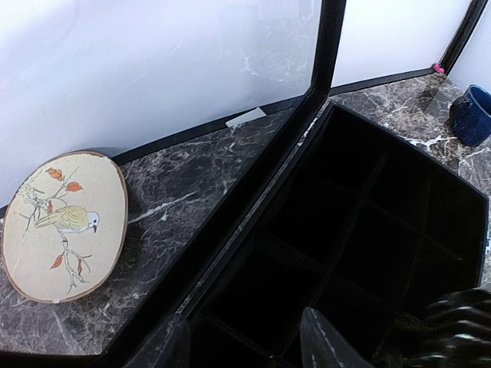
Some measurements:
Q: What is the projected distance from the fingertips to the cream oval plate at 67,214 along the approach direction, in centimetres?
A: Looks like 17.6 cm.
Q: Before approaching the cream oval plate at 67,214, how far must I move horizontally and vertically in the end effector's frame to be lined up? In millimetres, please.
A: Move the gripper 218 mm to the left and 59 mm down.
